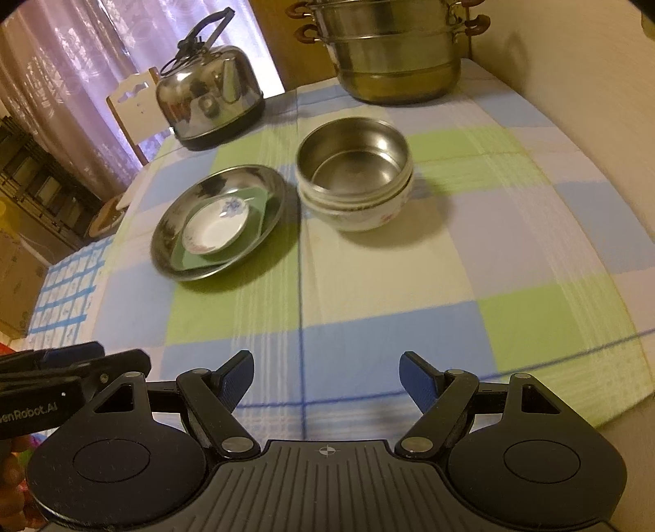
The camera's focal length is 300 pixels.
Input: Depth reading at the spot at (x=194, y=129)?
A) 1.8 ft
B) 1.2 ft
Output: A) 1.8 ft
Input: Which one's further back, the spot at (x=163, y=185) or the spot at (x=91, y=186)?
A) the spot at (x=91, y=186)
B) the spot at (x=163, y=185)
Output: A) the spot at (x=91, y=186)
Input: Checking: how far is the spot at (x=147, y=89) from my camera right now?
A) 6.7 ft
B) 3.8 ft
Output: B) 3.8 ft
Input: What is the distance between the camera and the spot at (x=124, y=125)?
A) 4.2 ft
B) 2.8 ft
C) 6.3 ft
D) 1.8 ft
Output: A) 4.2 ft
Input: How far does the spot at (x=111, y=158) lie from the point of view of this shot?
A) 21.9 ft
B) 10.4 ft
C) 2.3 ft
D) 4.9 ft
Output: D) 4.9 ft
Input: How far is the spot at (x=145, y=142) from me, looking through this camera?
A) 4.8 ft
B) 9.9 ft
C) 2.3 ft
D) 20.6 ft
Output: A) 4.8 ft
